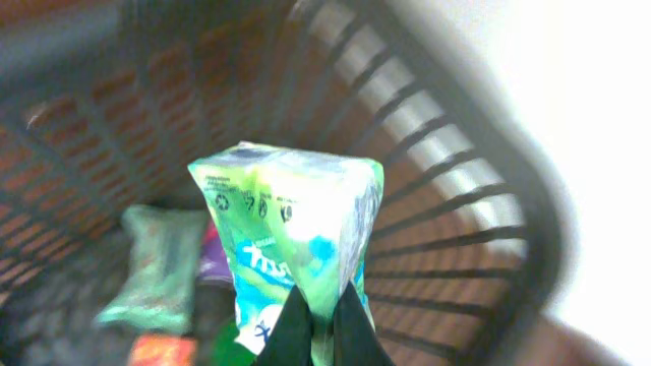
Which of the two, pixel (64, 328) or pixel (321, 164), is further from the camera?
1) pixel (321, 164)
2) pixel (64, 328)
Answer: 2
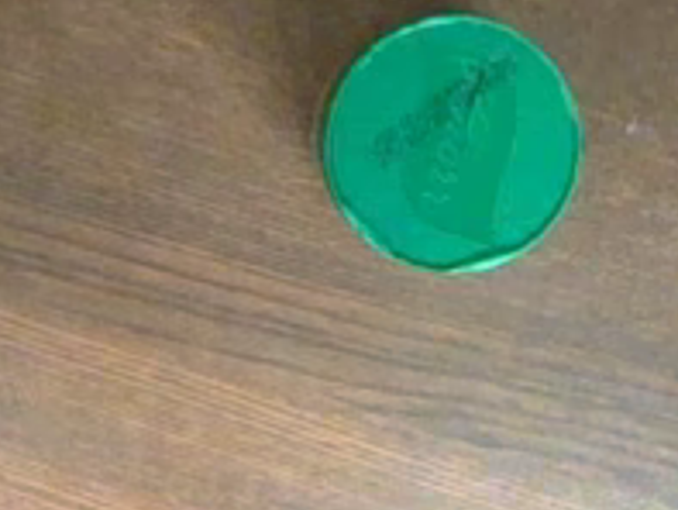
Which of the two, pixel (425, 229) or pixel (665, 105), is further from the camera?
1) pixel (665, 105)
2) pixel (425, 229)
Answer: 1
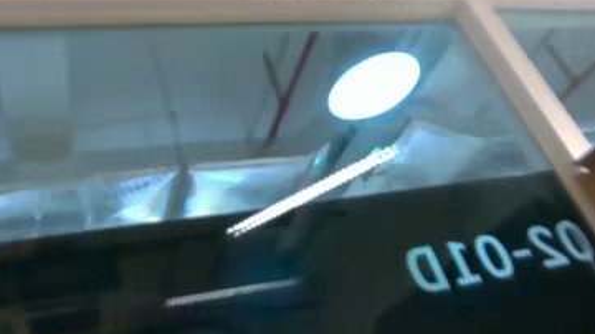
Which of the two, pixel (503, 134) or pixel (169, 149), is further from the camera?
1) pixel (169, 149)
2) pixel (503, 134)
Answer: 2
